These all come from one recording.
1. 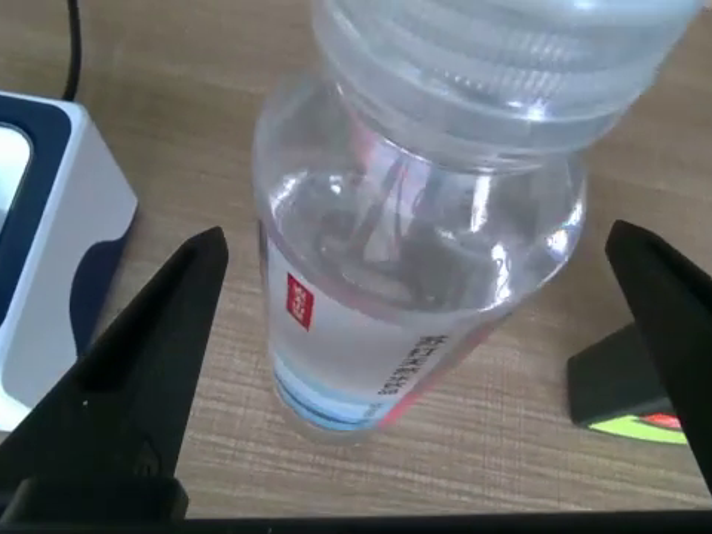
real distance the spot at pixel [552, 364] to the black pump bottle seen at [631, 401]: 50 mm.
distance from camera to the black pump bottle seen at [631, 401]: 185 mm.
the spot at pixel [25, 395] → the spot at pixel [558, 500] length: 213 mm.
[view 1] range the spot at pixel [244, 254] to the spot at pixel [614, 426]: 192 mm.
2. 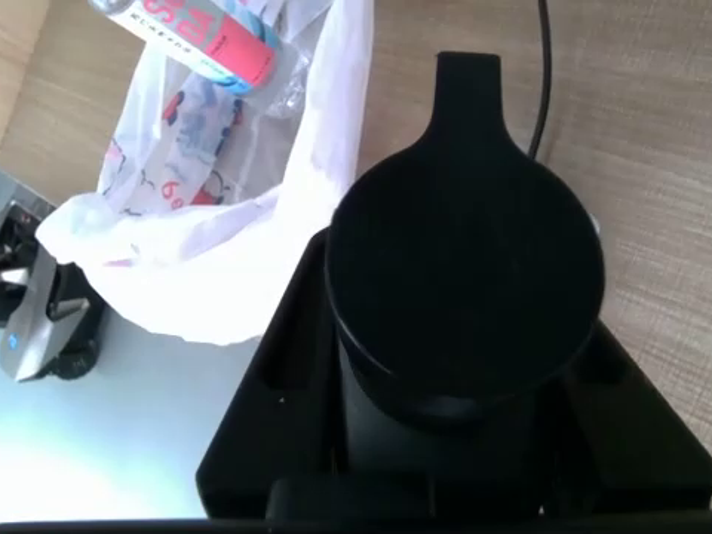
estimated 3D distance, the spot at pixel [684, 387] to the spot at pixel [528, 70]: 208 mm.
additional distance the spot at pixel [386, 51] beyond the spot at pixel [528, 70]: 67 mm.
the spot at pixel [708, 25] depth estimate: 250 mm.
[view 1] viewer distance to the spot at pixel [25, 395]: 164 mm.
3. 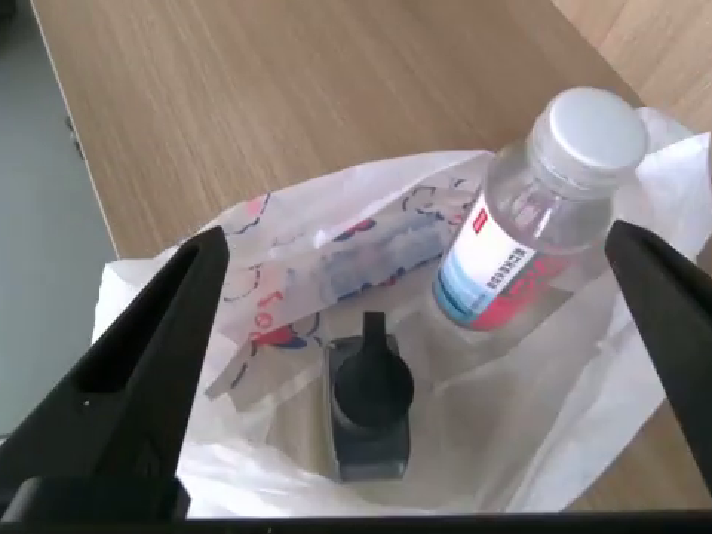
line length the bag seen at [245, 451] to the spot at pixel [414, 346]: 140 mm.
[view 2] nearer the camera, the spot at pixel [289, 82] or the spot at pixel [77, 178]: The spot at pixel [289, 82].
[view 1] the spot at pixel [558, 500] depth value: 206 mm.
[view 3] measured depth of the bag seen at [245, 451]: 233 mm.
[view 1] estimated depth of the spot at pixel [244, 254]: 242 mm.
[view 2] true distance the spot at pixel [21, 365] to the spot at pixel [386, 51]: 1507 mm.
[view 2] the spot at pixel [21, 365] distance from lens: 1406 mm.
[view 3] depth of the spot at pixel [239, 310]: 293 mm.
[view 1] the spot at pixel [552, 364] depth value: 233 mm.
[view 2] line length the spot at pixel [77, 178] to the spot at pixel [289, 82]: 315 mm.
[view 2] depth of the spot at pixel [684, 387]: 241 mm.
